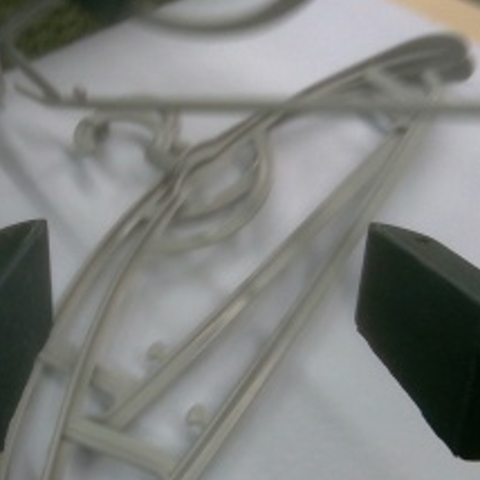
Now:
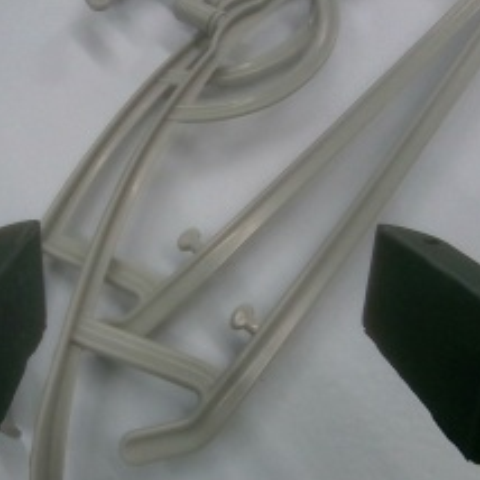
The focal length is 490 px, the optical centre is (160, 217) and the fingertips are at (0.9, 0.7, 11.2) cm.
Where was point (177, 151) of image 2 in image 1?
[148, 277]
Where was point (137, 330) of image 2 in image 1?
[114, 425]
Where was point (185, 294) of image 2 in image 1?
[152, 395]
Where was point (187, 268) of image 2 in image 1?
[156, 371]
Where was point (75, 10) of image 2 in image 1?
[65, 148]
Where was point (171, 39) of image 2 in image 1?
[144, 177]
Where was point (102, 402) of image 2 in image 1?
out of view
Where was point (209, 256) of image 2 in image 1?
[175, 361]
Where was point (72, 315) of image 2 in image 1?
[66, 410]
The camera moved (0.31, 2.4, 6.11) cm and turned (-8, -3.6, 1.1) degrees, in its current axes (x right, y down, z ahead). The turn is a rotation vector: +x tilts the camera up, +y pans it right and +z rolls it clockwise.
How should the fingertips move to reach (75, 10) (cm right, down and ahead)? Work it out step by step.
In image 1: (65, 148)
Lens distortion: small
With the camera's turn undone = (65, 148) rotated by (8, 3.6, -1.1) degrees = (92, 79)
Disparity in y = 79 - 10 = 69 px
Pixels from centre = 79 - 217 = -138 px
Depth = (focal length * move down - pixels from centre * move ahead) / disparity = (490 * 2.4 - (-138) * 6.11) / 69 = (1176 - (-843.18)) / 69 = 2019.18 / 69 = 29.3 cm
Right of the camera ≈ -5.2 cm
Down from the camera ≈ -12.5 cm
From the fingertips = (right, down, depth) - fingertips = (-5.2, -12.5, 29.3) - (0.9, 0.7, 11.2) = (-6.1, -13.2, 18.1) cm
Between the fingers? no
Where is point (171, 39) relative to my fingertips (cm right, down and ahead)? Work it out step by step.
In image 1: (144, 177)
Lens distortion: small
With the camera's turn undone = (144, 177) rotated by (8, 3.6, -1.1) degrees = (173, 107)
Disparity in y = 107 - 39 = 68 px
Pixels from centre = 107 - 217 = -110 px
Depth = (focal length * move down - pixels from centre * move ahead) / disparity = (490 * 2.4 - (-110) * 6.11) / 68 = (1176 - (-672.1)) / 68 = 1848.1 / 68 = 27.2 cm
Right of the camera = (x - centre x) * depth / focal length = (171 - 160) * 27.2 / 490 = 0.6 cm
Down from the camera = (y - centre y) * depth / focal length = (39 - 217) * 27.2 / 490 = -9.9 cm
From the fingertips = (right, down, depth) - fingertips = (0.6, -9.9, 27.2) - (0.9, 0.7, 11.2) = (-0.3, -10.6, 16.0) cm
Between the fingers? no
